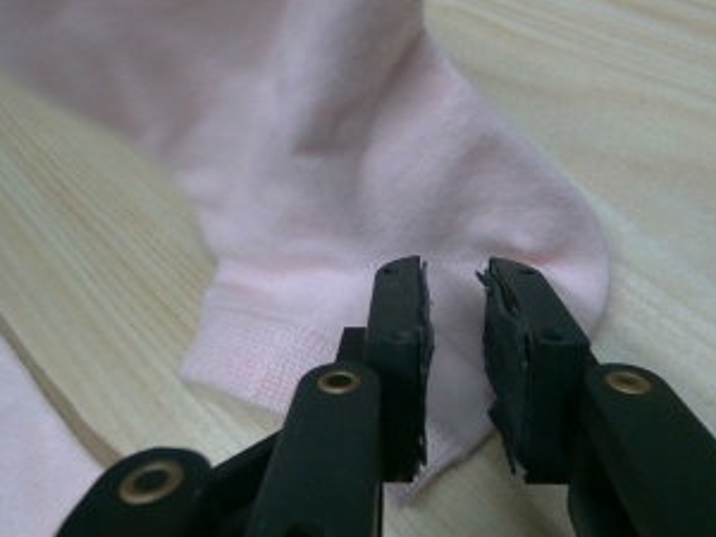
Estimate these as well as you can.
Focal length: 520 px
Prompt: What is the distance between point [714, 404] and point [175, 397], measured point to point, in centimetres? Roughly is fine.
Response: The distance is about 12 centimetres.

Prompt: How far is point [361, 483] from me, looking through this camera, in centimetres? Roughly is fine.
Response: The depth is 5 centimetres.

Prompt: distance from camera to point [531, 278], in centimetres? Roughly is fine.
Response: I'd estimate 9 centimetres.

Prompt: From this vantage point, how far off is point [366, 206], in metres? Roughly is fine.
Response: Roughly 0.12 metres.

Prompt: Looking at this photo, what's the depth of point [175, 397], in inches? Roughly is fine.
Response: 5 inches from the camera.

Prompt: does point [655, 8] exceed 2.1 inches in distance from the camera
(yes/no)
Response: yes

